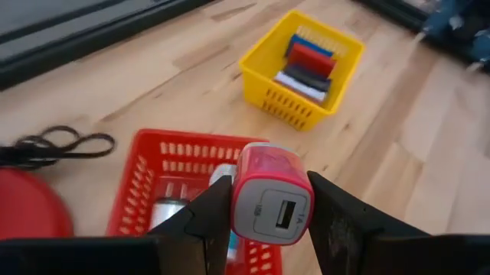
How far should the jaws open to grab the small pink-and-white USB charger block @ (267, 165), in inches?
1.1 inches
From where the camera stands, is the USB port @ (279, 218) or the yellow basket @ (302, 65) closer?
The USB port
